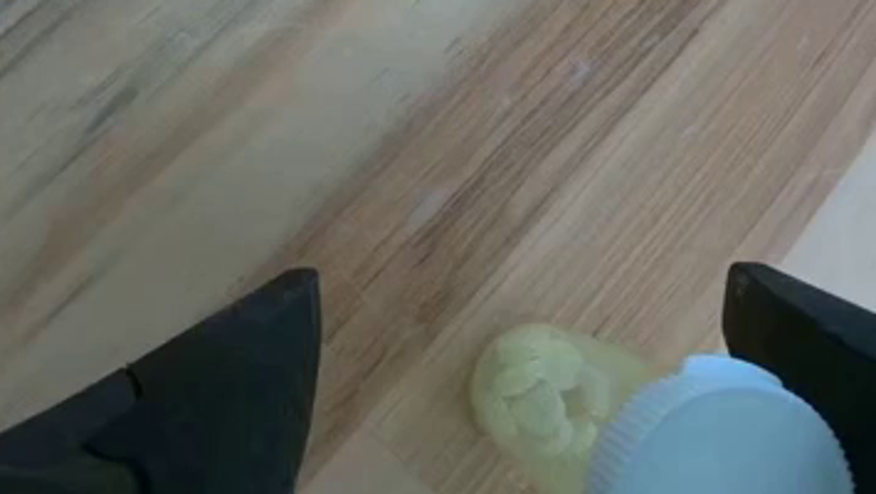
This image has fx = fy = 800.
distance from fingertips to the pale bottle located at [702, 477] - 4.6 centimeters
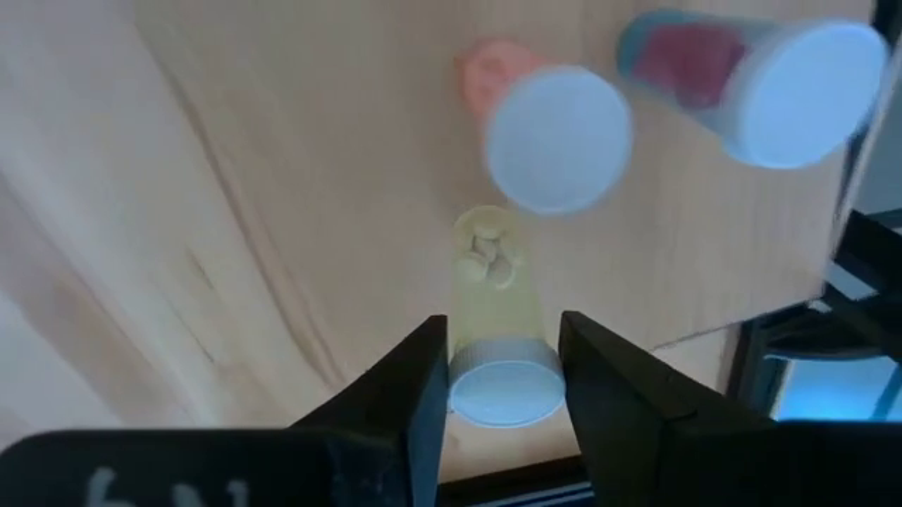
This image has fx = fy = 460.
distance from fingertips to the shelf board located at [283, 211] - 12.7 centimeters
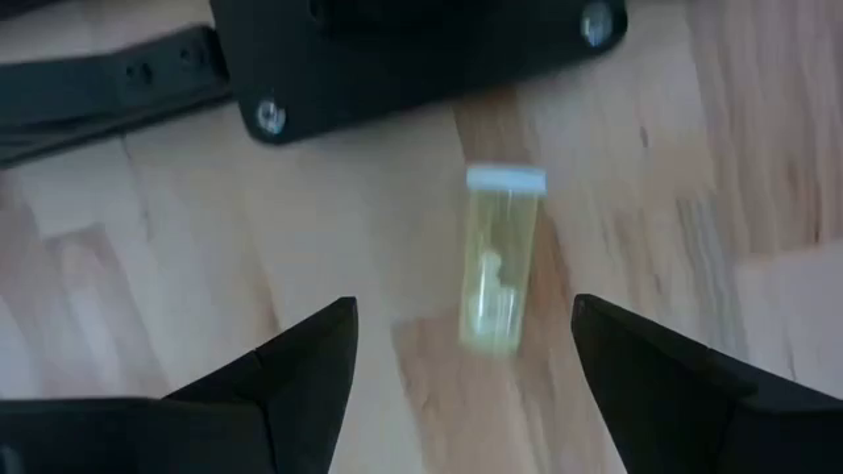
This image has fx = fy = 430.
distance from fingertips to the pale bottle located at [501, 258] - 5.8 centimeters
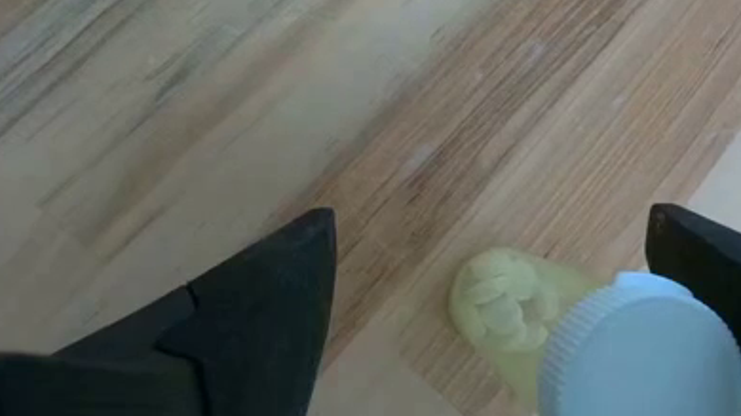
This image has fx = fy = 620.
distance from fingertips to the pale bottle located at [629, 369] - 4.5 centimeters
